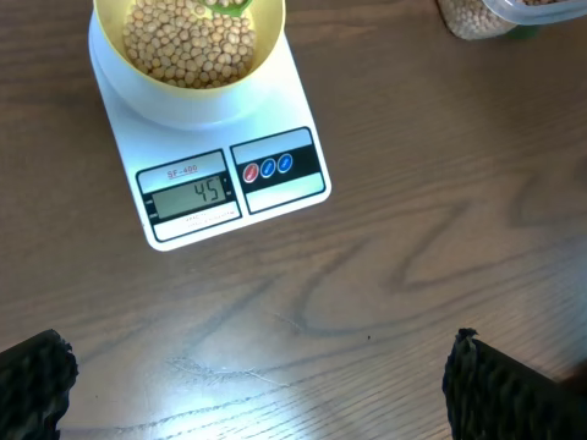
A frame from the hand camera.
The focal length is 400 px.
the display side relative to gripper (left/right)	left
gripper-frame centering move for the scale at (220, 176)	left: 3.3cm; down: 3.2cm
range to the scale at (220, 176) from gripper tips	22.4cm
